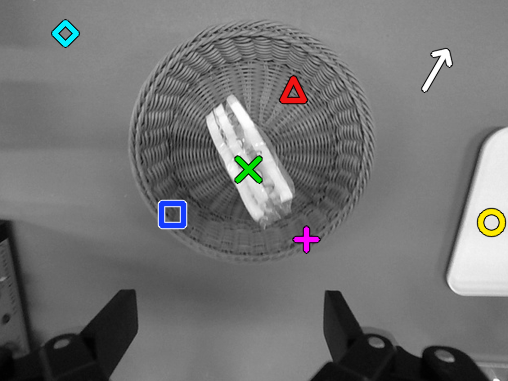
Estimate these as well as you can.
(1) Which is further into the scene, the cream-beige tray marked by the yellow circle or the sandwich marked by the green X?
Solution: The cream-beige tray is the more distant one.
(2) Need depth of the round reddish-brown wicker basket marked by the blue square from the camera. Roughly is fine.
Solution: The round reddish-brown wicker basket marked by the blue square sits about 0.42 m away.
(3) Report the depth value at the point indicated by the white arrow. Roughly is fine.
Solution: 0.39 m or so.
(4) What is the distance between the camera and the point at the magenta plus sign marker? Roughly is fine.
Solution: Estimated at 0.42 m.
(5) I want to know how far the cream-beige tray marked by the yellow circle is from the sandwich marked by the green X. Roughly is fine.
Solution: That's roughly 0.39 m.
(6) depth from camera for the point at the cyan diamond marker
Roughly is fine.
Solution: 0.38 m, roughly.
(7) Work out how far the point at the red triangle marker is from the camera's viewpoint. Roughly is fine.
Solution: Approximately 0.39 m.
